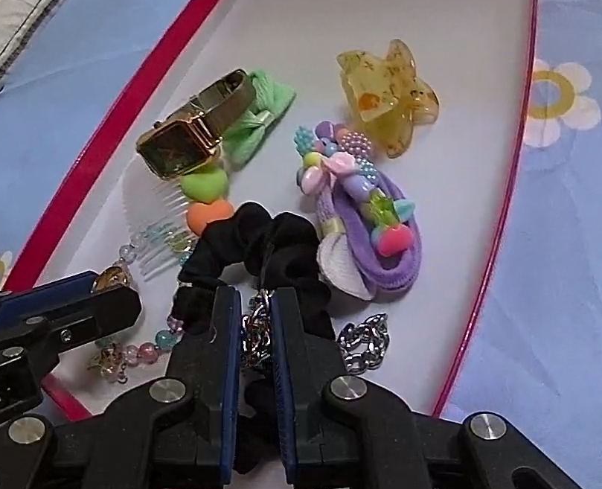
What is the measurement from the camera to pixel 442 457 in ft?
0.227

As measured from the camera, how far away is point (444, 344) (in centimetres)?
13.3

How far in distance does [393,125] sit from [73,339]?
0.467 ft

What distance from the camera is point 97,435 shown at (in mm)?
69

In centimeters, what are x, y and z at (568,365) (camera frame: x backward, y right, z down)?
(-11.4, 7.8, 3.7)

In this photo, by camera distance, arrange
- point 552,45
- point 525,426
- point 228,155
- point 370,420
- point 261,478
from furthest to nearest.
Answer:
point 228,155 → point 552,45 → point 261,478 → point 525,426 → point 370,420

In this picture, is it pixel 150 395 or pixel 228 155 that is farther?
pixel 228 155

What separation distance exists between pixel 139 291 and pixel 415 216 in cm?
12.2

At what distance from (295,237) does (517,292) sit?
7.5cm

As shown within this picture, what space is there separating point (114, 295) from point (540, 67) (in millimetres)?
196

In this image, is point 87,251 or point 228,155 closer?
point 228,155

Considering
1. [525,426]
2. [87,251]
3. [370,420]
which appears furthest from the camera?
[87,251]

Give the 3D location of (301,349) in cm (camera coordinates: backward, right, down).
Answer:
(-9.3, 0.0, 2.2)

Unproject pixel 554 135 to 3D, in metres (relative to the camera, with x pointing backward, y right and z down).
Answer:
(-0.145, 0.093, -0.036)

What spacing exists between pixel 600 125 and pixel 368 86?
3.55 inches

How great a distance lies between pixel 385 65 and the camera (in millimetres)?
163

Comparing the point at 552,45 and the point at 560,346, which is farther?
the point at 552,45

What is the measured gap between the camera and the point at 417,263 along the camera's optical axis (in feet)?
0.467

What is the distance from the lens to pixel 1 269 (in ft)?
0.854

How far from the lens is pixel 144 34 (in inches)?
12.61

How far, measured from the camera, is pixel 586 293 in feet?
0.392

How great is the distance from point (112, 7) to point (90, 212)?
0.896ft

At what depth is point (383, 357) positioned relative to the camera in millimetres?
140
